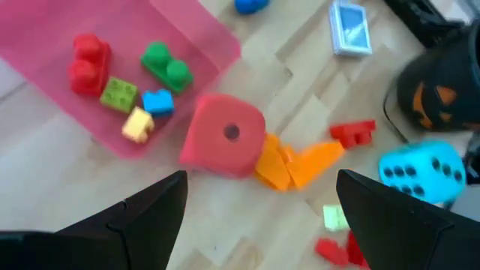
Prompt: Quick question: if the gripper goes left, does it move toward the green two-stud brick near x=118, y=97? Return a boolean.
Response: true

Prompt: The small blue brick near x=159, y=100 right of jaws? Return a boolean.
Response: false

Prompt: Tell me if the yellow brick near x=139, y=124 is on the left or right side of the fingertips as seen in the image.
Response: left

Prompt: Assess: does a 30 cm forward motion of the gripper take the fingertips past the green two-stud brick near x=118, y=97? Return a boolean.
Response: true

